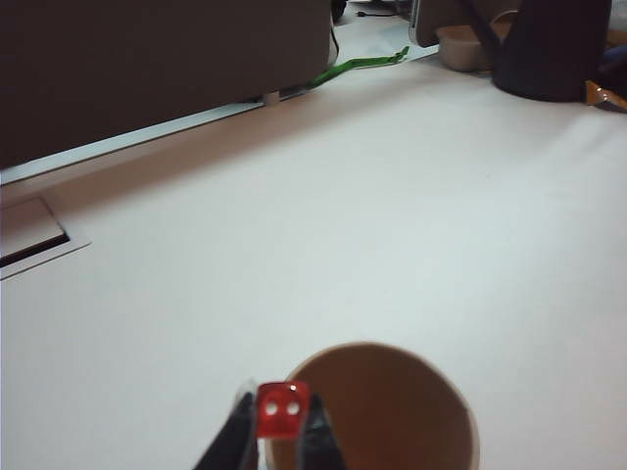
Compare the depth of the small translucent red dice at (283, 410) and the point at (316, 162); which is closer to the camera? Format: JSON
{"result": "small translucent red dice at (283, 410)"}
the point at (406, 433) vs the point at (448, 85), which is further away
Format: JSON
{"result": "point at (448, 85)"}
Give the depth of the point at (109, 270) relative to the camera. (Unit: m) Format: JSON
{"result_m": 0.356}
